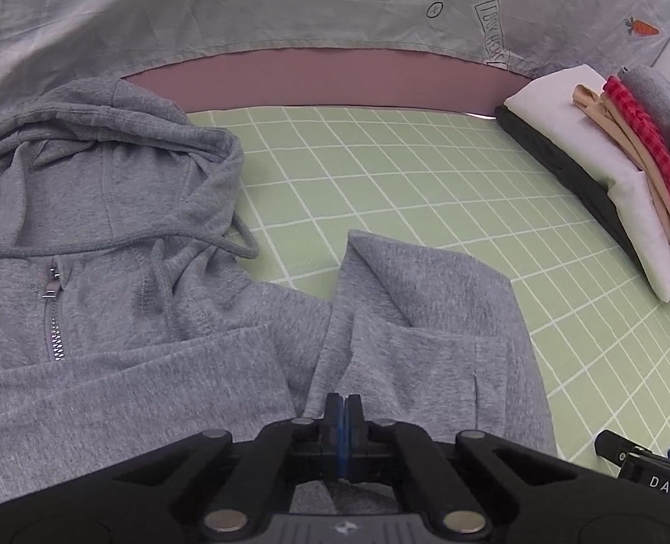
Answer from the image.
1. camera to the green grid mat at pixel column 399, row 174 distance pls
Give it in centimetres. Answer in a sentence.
I'd estimate 37 cm.
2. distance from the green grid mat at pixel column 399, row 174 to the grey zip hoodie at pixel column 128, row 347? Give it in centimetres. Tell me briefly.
Around 29 cm.
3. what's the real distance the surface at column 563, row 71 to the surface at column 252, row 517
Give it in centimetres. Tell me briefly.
Straight line: 67 cm.
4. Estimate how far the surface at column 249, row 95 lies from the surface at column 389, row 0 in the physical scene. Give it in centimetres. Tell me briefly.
Somewhere around 20 cm.
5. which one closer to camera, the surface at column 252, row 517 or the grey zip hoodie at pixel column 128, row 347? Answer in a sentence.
It's the surface at column 252, row 517.
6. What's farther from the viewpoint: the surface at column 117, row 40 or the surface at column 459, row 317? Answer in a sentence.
My answer is the surface at column 117, row 40.
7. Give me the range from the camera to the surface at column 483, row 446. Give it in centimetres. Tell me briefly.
About 8 cm from the camera.
